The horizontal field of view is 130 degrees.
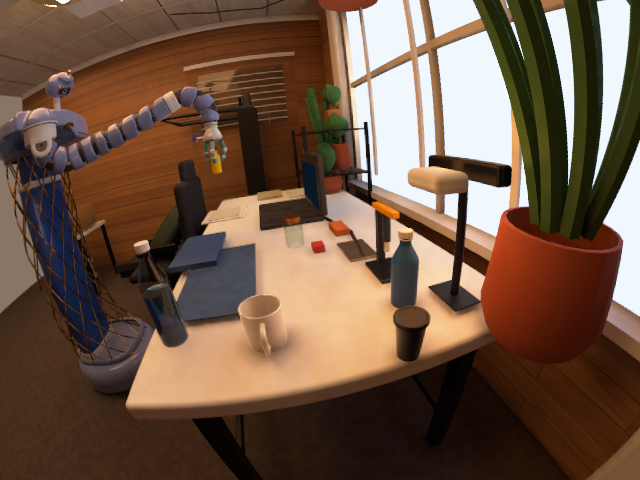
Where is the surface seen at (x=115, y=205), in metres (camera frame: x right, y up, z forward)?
(-2.552, 0.430, 2.856)

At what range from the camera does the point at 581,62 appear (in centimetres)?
20.5

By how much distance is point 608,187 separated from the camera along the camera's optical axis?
0.262 metres

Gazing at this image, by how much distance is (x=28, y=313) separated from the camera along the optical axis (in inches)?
73.15

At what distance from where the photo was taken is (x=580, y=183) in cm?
28.6

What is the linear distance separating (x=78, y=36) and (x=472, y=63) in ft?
11.060

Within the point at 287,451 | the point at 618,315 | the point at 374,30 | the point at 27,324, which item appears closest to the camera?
the point at 618,315

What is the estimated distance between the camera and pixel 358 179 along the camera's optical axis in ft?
7.824

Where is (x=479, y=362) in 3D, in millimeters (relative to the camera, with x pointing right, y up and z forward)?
(792, -608, 1152)

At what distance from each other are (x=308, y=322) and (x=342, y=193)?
53.80 inches

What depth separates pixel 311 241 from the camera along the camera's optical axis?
107.6 cm

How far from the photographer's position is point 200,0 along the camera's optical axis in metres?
1.820

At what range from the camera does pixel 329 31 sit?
2029 millimetres

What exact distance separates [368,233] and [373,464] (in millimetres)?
927

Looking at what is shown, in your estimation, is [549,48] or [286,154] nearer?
[549,48]

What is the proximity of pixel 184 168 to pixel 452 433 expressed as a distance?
192.5cm

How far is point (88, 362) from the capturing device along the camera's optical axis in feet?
3.532

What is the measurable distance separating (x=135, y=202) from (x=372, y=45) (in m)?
3.059

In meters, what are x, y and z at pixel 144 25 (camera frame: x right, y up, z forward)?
(-1.840, 2.249, 1.933)

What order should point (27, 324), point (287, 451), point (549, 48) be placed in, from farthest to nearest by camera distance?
point (27, 324) → point (287, 451) → point (549, 48)

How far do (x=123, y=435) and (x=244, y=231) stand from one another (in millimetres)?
1223

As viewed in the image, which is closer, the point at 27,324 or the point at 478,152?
the point at 478,152

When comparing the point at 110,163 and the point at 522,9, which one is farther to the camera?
the point at 110,163
